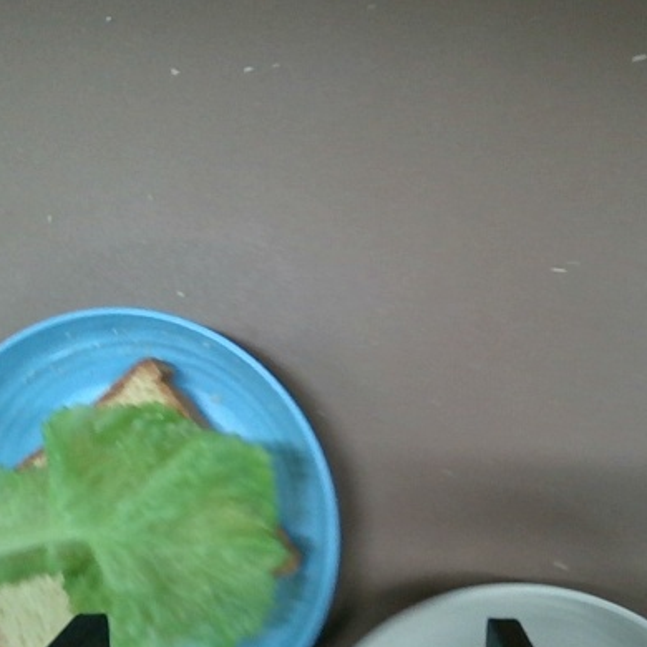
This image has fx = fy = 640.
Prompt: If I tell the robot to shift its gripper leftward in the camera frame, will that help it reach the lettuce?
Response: yes

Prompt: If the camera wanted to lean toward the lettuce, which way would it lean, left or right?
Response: left

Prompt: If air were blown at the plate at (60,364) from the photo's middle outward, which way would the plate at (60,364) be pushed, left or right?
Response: left

